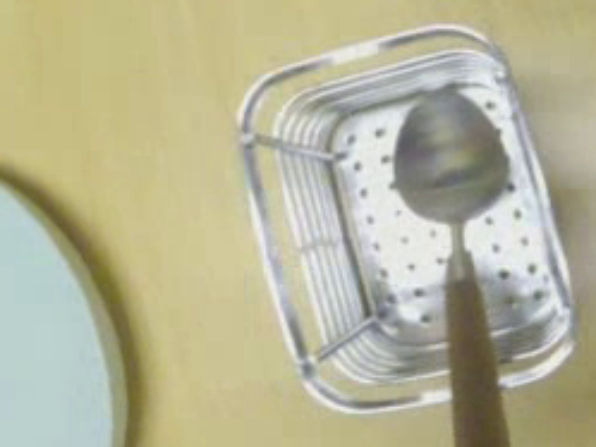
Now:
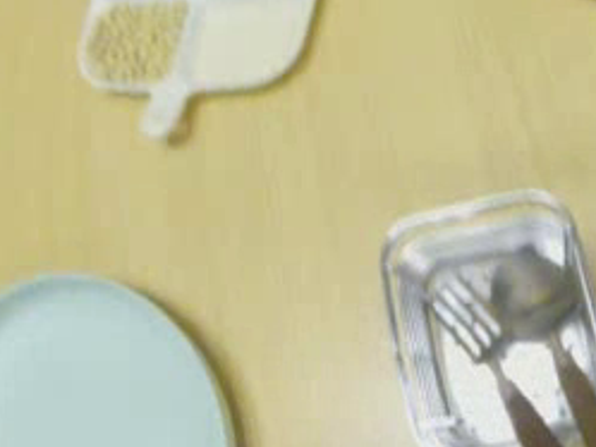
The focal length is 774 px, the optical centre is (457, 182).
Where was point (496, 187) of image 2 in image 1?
[412, 11]
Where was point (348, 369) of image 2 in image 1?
[237, 239]
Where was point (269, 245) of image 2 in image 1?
[136, 96]
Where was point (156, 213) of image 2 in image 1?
[12, 71]
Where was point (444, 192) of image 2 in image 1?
[348, 15]
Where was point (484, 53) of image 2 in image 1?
out of view
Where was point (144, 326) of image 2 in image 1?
out of view
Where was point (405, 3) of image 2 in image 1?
out of view
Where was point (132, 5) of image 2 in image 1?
out of view
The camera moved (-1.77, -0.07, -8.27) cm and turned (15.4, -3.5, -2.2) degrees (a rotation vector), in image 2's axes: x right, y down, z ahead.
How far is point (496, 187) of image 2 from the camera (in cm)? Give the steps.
Match in image 1: (412, 11)
Lens distortion: too large to triangulate
Depth by eye ≈ 38.8 cm
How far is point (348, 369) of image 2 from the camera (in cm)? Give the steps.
Match in image 1: (237, 239)
Lens distortion: too large to triangulate
Depth by eye ≈ 36.4 cm
